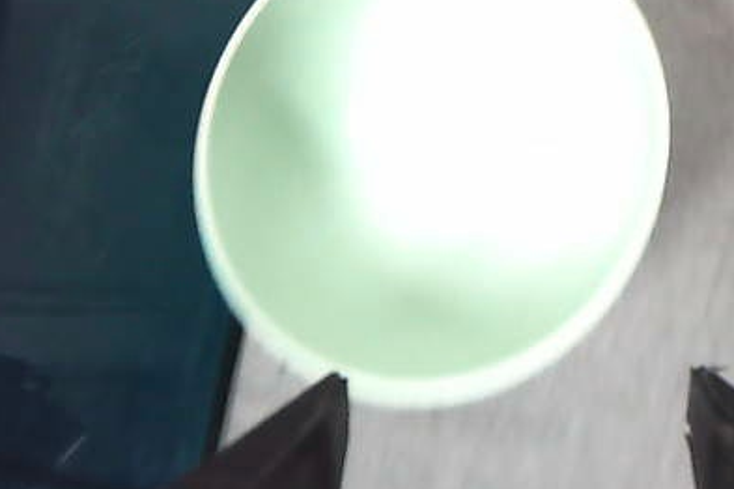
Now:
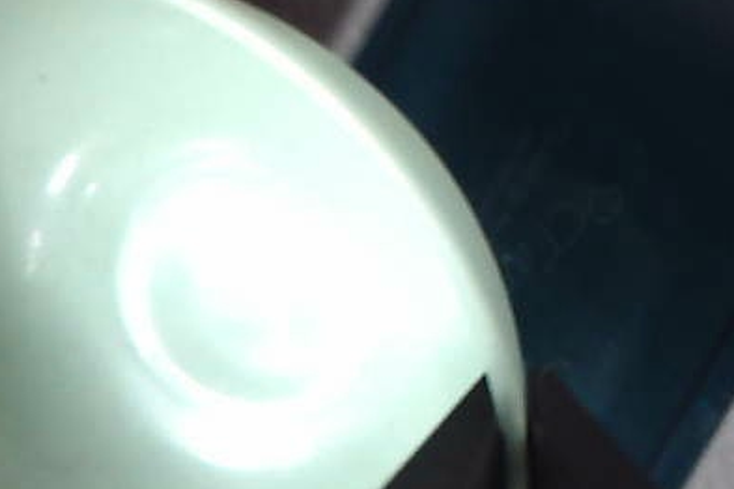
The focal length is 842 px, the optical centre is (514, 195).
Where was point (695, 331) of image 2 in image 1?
hidden
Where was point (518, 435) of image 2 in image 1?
on the gripper
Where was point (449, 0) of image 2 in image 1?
out of view
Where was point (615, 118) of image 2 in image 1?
out of view
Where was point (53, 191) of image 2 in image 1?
out of view
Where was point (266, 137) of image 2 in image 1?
out of view
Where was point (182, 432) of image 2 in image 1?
out of view
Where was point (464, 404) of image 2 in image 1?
on the gripper
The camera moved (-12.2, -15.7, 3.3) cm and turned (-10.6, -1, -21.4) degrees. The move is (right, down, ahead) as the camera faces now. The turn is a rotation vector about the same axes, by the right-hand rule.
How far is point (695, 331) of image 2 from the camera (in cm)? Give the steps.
In image 1: hidden, so can't triangulate
Estimated depth ≈ 25.2 cm
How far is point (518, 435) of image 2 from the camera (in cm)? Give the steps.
In image 1: it moves with the camera, so can't triangulate
Estimated depth ≈ 11.0 cm
